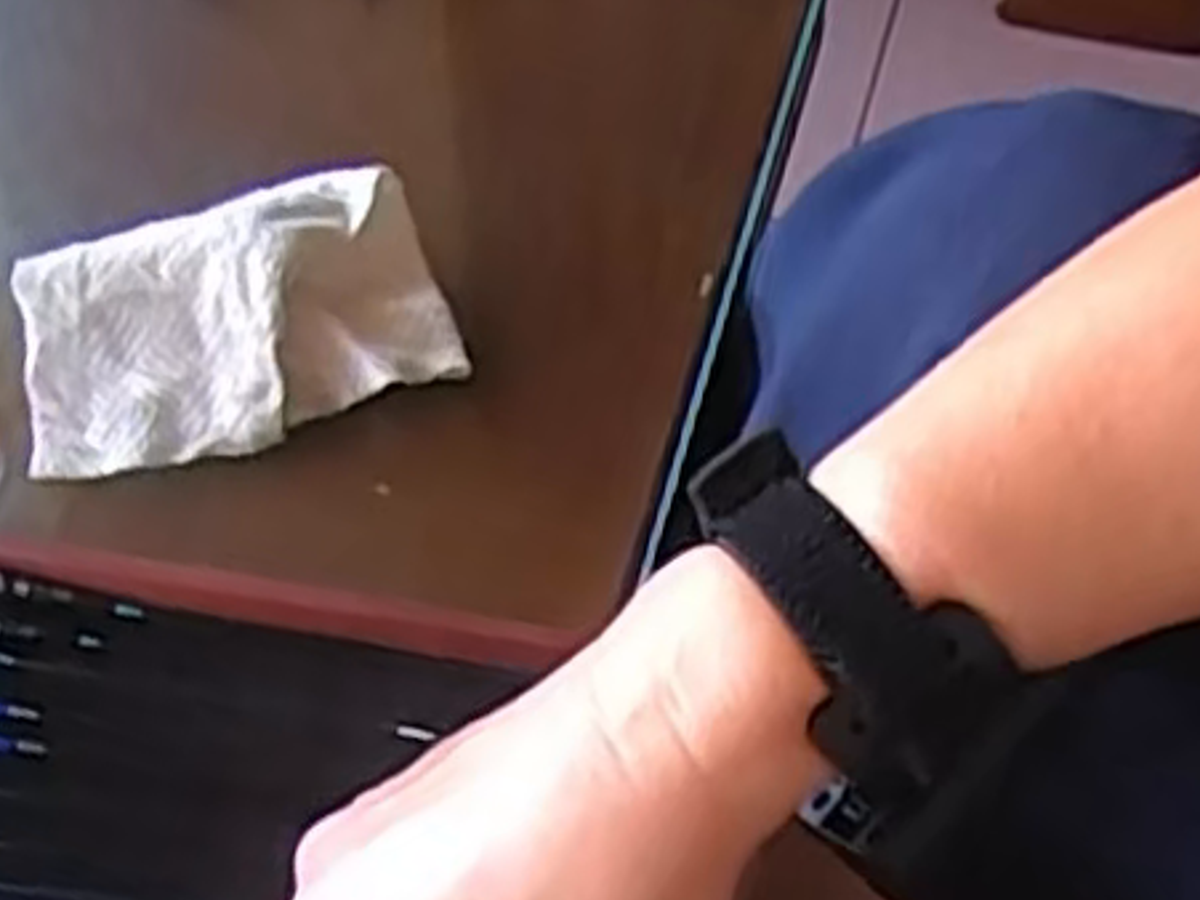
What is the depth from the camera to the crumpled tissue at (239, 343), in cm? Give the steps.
Edge pixels: (24, 394), (432, 272)
Real span parallel to the image plane ≈ 12.6 cm
Span in pixels = √((432 − 24)² + (394 − 272)²) = 426 px
Focal length ≈ 1690 px
Depth = focal length × real span ÷ span in pixels = 1690 × 12.6 ÷ 426 = 50.0 cm
